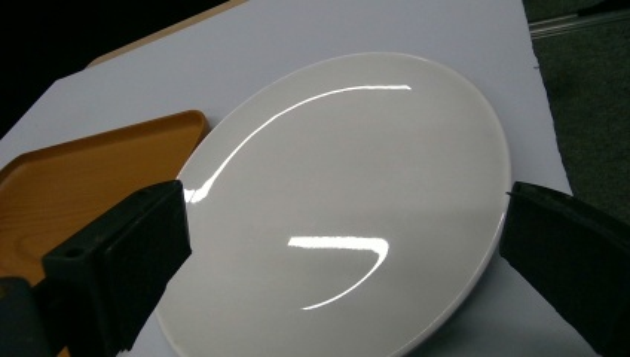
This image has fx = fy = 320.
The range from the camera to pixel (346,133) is twenty centimetres.
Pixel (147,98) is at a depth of thirty-nine centimetres.
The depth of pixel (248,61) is thirty-three centimetres.
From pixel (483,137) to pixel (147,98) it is thirty-eight centimetres.
